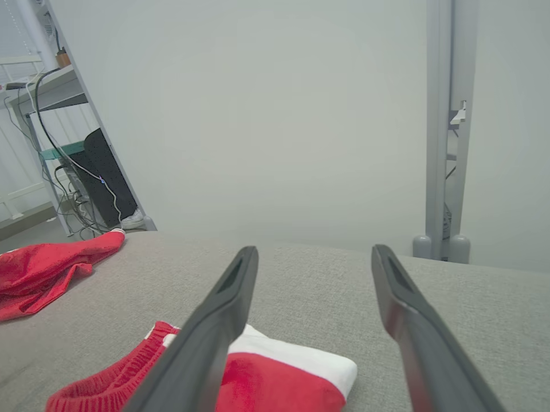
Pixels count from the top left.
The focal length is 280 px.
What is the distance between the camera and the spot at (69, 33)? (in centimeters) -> 91.1
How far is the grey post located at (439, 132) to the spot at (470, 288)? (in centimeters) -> 33.8
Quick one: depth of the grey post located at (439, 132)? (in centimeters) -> 48.6
